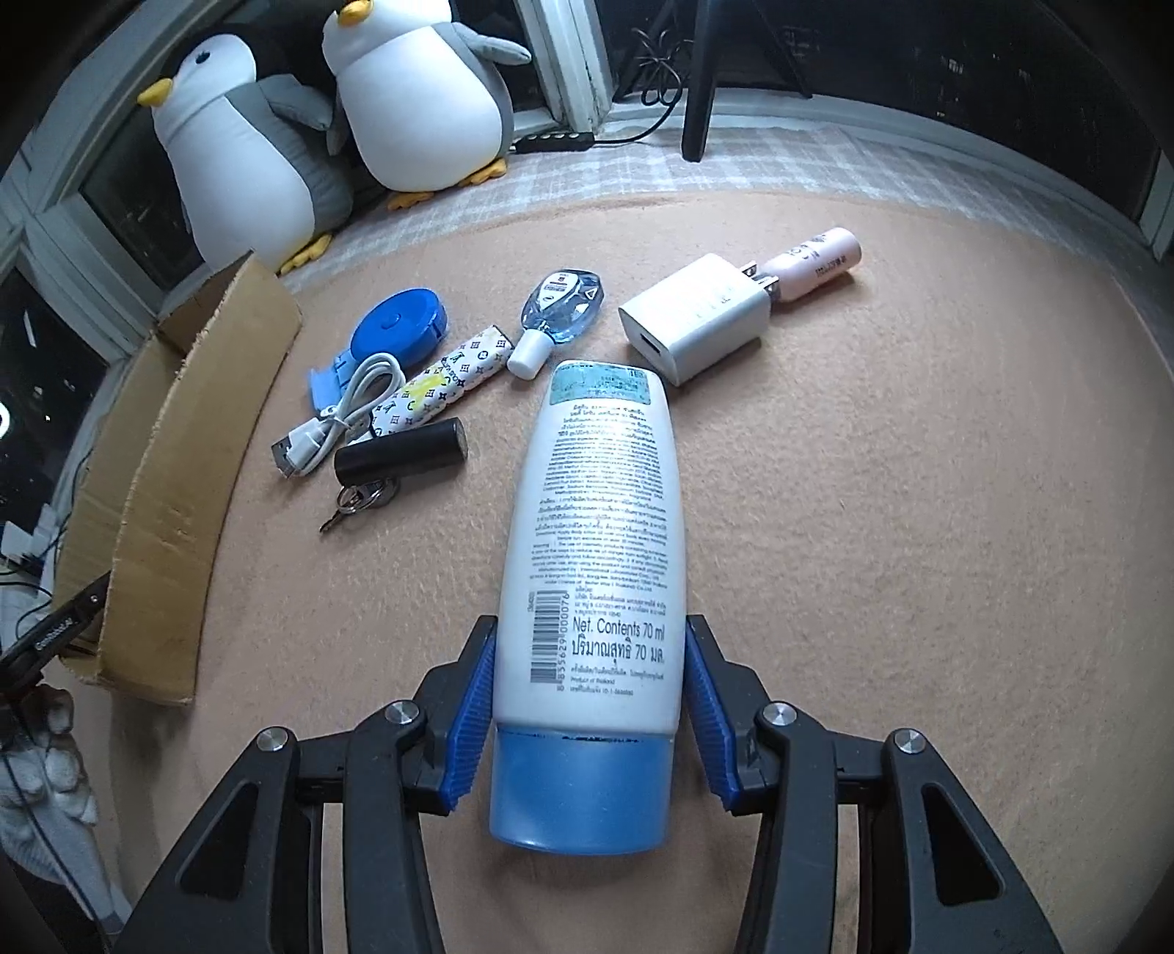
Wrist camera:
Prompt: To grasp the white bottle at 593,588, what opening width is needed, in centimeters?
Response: ~4 centimeters

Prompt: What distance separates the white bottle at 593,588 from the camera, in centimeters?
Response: ~10 centimeters

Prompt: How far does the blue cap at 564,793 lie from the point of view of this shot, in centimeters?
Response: ~8 centimeters

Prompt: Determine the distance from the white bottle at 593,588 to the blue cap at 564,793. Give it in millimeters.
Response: ~47 millimeters

